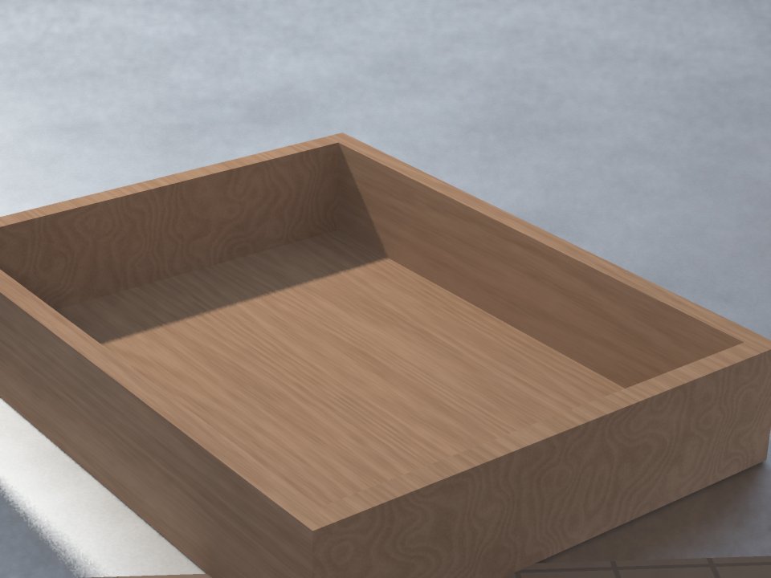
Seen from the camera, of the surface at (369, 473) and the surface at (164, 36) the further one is the surface at (164, 36).
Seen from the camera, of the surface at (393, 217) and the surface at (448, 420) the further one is the surface at (393, 217).
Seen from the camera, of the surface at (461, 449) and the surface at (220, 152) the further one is the surface at (220, 152).
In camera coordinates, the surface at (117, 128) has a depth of 0.706m.
